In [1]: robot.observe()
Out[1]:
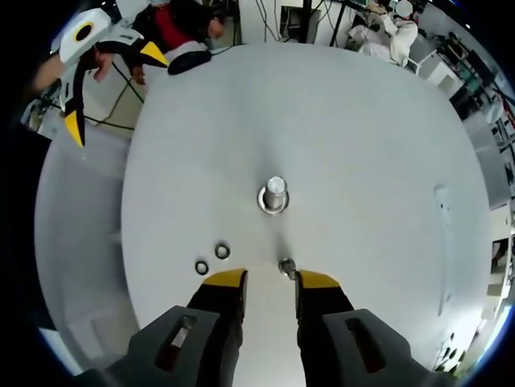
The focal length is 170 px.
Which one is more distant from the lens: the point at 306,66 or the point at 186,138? The point at 306,66
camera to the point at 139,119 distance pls 24.8 centimeters
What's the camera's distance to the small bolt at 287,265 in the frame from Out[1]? 17.8 centimeters
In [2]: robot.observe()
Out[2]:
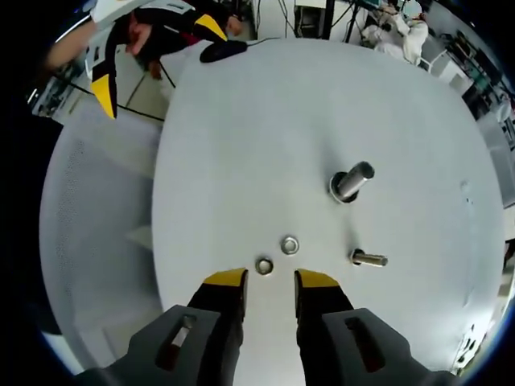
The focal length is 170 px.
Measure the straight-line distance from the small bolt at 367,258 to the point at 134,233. 28.8 centimeters
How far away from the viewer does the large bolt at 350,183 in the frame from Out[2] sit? 13.9 centimeters
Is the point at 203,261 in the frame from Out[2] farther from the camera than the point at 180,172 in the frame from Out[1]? No
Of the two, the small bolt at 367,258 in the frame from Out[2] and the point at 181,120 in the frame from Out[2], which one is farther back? The point at 181,120 in the frame from Out[2]
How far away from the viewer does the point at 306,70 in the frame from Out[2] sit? 24.4 centimeters
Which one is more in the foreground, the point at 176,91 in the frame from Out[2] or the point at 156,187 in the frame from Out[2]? The point at 156,187 in the frame from Out[2]
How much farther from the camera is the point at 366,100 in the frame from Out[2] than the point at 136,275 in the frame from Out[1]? 4.1 centimeters
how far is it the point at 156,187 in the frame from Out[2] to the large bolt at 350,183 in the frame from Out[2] 23.3 centimeters
